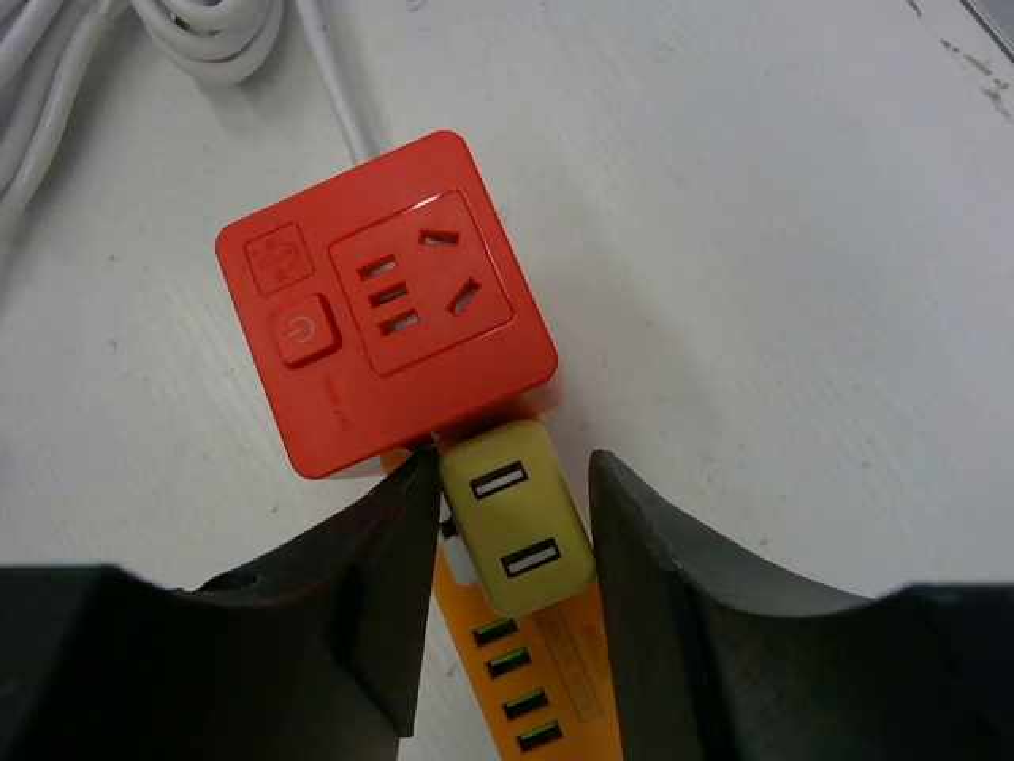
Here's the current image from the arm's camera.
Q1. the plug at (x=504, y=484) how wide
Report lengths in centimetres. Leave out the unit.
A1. 2.5

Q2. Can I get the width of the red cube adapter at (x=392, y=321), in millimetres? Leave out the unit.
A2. 58

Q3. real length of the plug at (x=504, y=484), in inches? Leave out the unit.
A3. 1.5

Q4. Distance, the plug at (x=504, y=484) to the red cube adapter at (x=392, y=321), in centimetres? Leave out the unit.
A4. 4.3

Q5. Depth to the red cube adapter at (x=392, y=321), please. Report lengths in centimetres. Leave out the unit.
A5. 13.0

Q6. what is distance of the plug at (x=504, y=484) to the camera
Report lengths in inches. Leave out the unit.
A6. 5.4

